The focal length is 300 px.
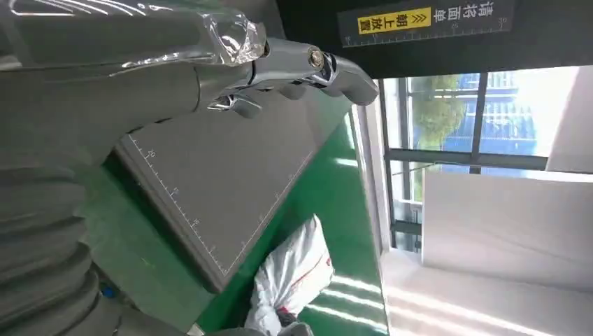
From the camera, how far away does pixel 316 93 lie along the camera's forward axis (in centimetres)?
62.6

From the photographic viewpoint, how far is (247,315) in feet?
1.58

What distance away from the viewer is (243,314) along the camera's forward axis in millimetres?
476
